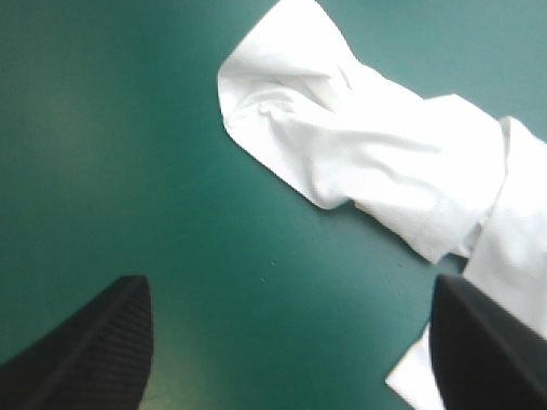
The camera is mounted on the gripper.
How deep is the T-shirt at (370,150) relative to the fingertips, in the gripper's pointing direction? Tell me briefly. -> Approximately 25.8 centimeters.
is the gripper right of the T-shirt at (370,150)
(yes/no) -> no
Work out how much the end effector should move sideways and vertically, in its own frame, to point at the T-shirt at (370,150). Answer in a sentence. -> It's 5.8 centimeters right and 4.8 centimeters down.
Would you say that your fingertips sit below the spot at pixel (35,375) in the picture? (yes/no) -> No.
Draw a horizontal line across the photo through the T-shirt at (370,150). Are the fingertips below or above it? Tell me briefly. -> The fingertips appear below the T-shirt at (370,150) in the photo.
